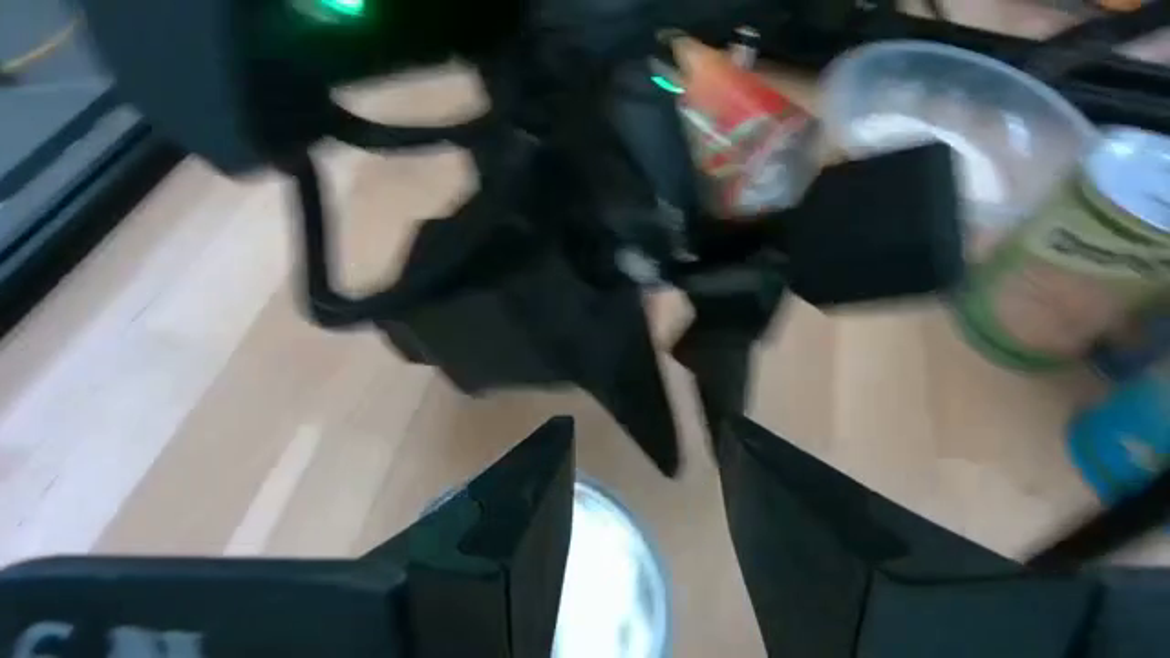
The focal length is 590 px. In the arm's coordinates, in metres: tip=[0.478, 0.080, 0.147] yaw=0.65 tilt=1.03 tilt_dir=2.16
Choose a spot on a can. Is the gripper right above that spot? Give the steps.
Can: at (1079, 267)
Going straight down, the gripper lands at: (582, 626)
Error right in the image ≈ 0.204 m
Error up in the image ≈ 0.123 m
Image right, in the arm's axes = (cos(yaw), sin(yaw)) = (cos(0.65), sin(0.65)) = (0.796, 0.605)
Image up, in the arm's axes = (-sin(yaw), cos(yaw)) = (-0.605, 0.796)
Move = error right · image right + error up · image up = 0.204 · (0.796, 0.605) + 0.123 · (-0.605, 0.796) = (0.088, 0.221) m
Goal = tip + move = (0.478, 0.080) + (0.088, 0.221) = (0.566, 0.301) m
Distance to move = √(0.088² + 0.221²) = 0.238 m
Lined up (within 0.02 m)? 0.238 ≥ 0.02, so no
